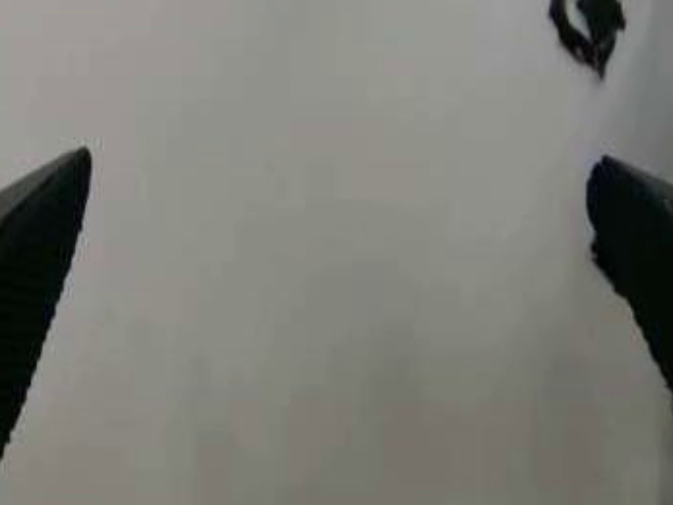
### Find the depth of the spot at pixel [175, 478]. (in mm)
Approximately 443 mm.

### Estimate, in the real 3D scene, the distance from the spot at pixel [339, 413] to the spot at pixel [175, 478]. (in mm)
It comes to 120 mm.

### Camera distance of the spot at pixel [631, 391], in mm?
I'd estimate 481 mm.

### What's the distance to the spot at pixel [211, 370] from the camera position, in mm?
Approximately 435 mm.

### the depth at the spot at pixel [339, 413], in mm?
Around 452 mm.

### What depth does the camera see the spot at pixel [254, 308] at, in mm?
Estimated at 432 mm.

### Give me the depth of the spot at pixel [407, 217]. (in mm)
The depth is 437 mm.

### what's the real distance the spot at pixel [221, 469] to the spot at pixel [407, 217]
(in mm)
It's about 184 mm.

